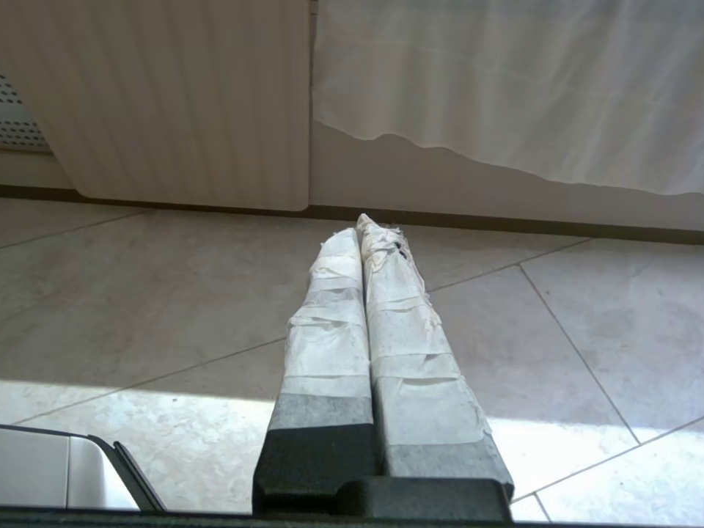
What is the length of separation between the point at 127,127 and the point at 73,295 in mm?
297

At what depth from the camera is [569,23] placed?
20.89 inches

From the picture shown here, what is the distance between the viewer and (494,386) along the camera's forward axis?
716 mm

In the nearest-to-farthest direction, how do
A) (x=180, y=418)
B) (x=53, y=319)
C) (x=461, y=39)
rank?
1. (x=461, y=39)
2. (x=180, y=418)
3. (x=53, y=319)

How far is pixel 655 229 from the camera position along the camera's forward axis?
0.858m

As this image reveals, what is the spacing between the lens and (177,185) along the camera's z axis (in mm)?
765

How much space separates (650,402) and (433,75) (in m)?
0.578

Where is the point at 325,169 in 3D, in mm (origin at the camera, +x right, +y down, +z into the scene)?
(-45, -150, 745)

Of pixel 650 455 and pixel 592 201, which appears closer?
pixel 650 455

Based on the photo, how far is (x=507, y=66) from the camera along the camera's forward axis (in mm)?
572

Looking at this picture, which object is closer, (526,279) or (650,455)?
(650,455)

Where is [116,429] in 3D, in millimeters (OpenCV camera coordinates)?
(-334, 234, 637)

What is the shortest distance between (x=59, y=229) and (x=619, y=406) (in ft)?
3.181

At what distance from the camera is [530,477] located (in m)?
0.652

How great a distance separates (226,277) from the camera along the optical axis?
2.568 ft

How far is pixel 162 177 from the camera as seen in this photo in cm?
74.9

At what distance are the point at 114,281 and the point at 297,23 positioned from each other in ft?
1.682

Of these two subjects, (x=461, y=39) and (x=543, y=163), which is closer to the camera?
(x=461, y=39)

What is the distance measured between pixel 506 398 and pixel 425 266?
0.248m

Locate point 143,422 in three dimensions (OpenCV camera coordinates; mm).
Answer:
(-298, 225, 643)

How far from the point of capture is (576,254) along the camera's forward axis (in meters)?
0.863

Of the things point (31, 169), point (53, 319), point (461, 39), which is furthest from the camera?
point (31, 169)

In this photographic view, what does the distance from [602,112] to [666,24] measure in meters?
0.115
